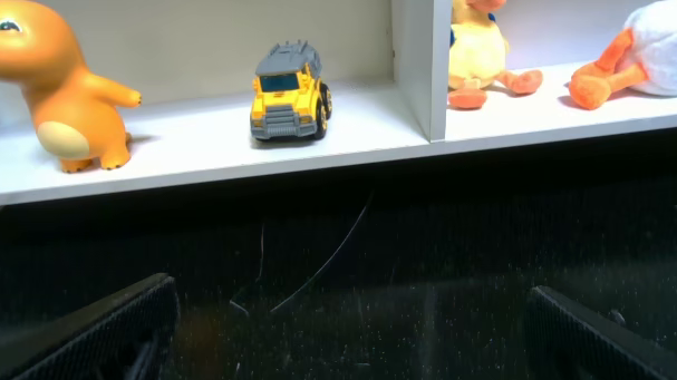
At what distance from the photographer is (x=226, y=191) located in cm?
45.0

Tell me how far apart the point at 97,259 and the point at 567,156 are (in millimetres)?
533

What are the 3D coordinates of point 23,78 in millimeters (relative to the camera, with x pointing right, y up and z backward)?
(-238, 84, -267)

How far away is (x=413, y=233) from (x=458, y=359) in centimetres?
13.0

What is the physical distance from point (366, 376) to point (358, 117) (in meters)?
0.227

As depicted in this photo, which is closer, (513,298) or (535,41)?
(513,298)

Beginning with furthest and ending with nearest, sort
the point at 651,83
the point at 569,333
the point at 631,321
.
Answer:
the point at 651,83 > the point at 631,321 > the point at 569,333

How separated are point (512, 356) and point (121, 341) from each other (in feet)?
0.781

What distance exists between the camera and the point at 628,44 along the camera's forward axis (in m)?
0.300

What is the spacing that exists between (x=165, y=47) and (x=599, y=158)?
1.724 feet

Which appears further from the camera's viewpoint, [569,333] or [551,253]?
[551,253]

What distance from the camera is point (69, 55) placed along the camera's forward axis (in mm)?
282

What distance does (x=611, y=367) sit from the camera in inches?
2.63

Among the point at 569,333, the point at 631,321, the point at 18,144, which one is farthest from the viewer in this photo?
the point at 18,144

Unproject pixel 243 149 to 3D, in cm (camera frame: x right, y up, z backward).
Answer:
(-8.5, 3.6, -32.3)

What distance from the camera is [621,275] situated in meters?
0.278

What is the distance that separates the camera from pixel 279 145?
1.065ft

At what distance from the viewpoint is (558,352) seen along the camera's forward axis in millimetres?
83

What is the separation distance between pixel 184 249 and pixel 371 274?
0.634 ft

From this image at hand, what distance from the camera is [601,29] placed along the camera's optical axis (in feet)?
1.343

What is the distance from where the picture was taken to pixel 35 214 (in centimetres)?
45.2

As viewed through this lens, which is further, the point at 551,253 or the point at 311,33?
the point at 311,33

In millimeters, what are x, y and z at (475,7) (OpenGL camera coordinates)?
(123, 165, -327)
